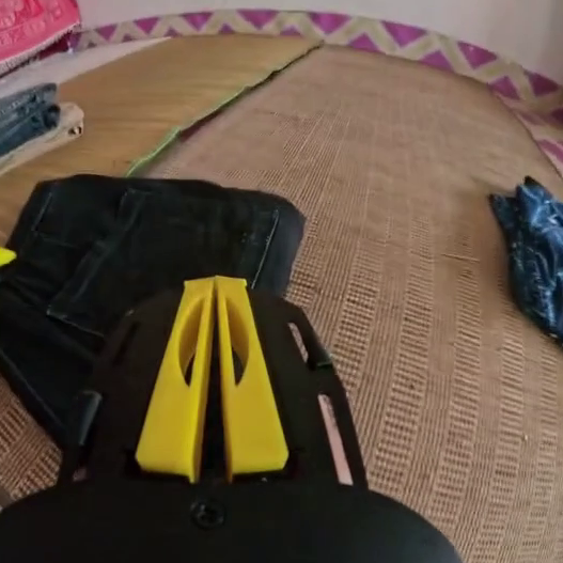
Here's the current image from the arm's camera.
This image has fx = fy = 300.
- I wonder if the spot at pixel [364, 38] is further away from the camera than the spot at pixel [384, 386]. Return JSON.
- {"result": true}
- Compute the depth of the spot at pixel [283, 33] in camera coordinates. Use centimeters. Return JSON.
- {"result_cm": 143.2}
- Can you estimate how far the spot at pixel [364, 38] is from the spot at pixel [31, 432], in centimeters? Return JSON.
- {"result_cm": 198.6}
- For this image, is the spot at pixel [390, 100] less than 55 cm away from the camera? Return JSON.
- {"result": false}
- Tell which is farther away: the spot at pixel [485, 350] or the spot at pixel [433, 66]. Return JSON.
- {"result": "spot at pixel [433, 66]"}
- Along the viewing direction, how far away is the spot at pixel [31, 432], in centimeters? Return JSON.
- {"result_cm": 20.4}
